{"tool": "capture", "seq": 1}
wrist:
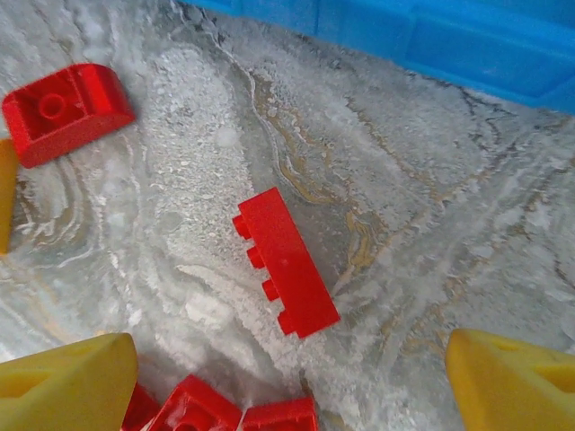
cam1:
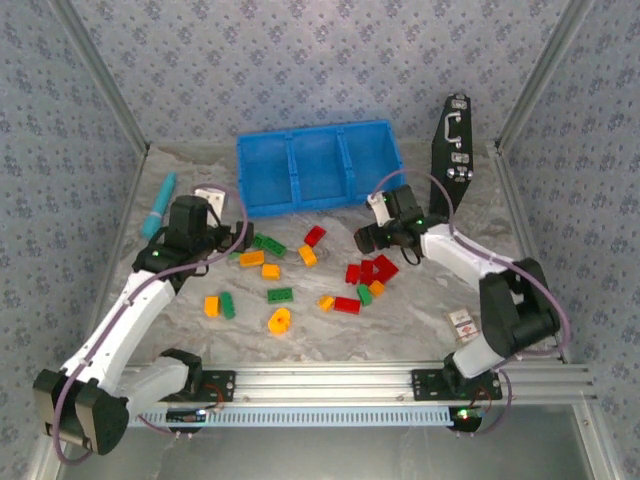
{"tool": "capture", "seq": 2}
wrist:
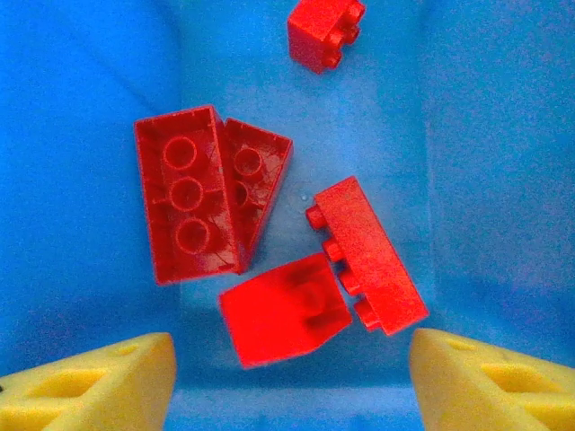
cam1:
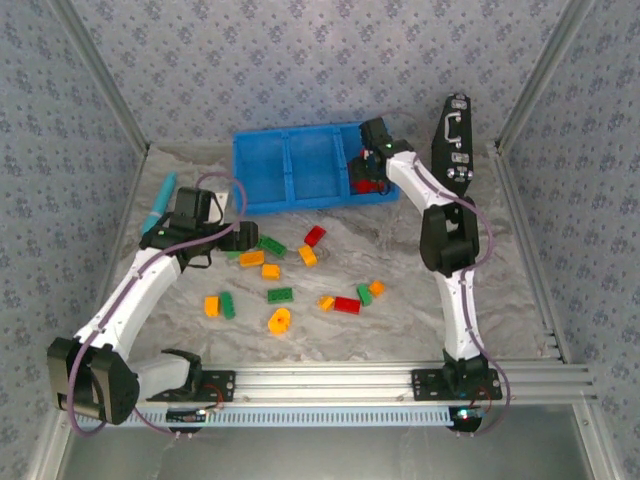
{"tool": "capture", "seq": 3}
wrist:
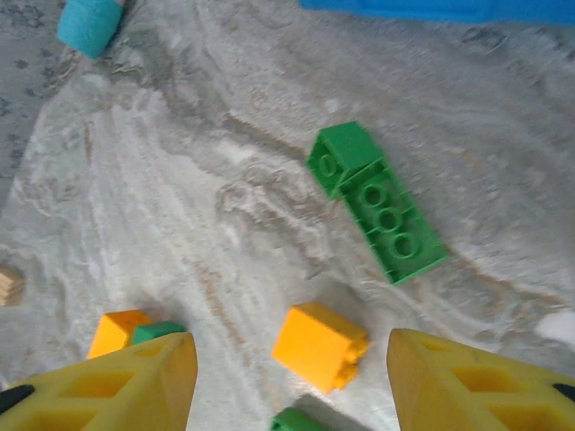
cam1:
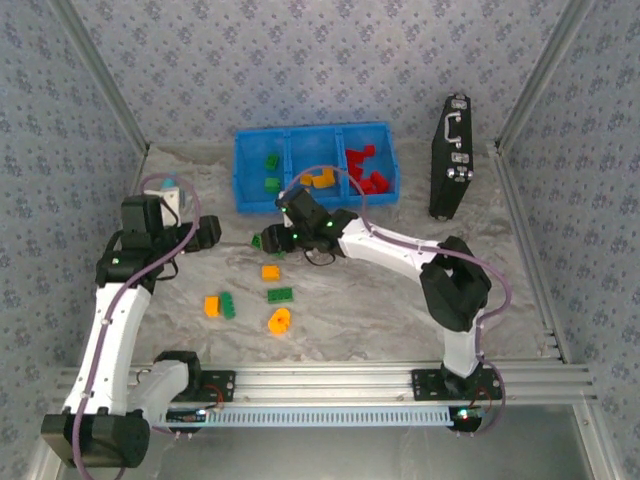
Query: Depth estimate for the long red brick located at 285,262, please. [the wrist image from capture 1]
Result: It's 152 millimeters away.
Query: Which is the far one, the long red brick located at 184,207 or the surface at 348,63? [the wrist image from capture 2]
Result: The surface at 348,63 is deeper.
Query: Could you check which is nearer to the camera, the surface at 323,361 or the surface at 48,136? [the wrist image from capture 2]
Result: Closer: the surface at 48,136
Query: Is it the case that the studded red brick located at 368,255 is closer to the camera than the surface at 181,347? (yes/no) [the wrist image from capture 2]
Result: yes
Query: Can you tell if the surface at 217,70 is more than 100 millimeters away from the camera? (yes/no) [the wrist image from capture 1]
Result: yes
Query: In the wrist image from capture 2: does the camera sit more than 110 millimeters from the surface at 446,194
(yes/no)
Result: yes
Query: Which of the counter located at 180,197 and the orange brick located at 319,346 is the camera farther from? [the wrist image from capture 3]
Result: The counter, by depth.
